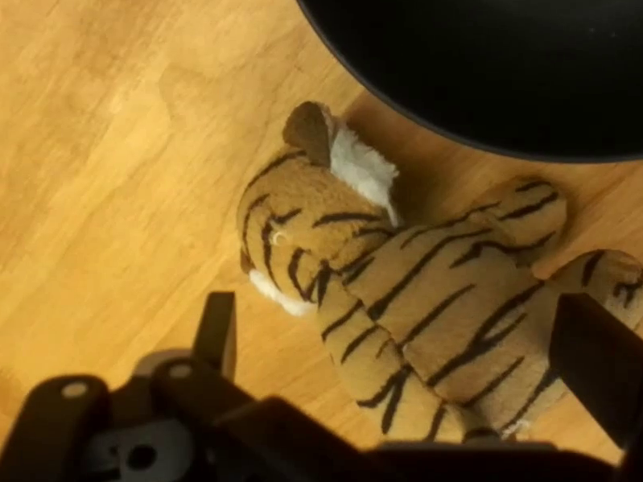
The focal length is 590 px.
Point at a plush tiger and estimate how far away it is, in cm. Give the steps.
Position in the image: (428, 300)
Endpoints: (290, 116), (558, 397)
Size in the image = sqrt((558 - 290)^2 + (397 - 116)^2) = 388 px
Physical size: about 11.9 cm
Depth = focal length * physical size / size in the image = 590 * 11.9 / 388 = 18.1 cm
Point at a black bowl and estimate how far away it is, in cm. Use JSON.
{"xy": [560, 59], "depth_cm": 19.3}
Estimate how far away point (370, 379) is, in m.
0.173
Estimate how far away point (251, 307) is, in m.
0.266
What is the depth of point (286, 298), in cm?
20.2
